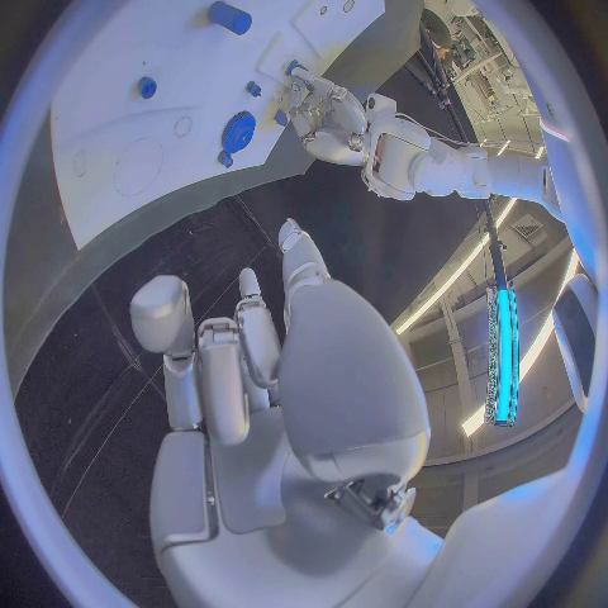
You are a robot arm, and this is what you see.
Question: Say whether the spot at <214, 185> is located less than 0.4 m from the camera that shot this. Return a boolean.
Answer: True

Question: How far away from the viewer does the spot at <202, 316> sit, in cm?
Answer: 68.0 cm

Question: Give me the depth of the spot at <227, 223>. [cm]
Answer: 77.4 cm

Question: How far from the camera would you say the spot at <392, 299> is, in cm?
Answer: 114.6 cm

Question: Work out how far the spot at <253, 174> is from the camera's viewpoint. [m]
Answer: 0.380 m

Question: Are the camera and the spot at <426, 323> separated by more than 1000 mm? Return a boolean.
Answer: True

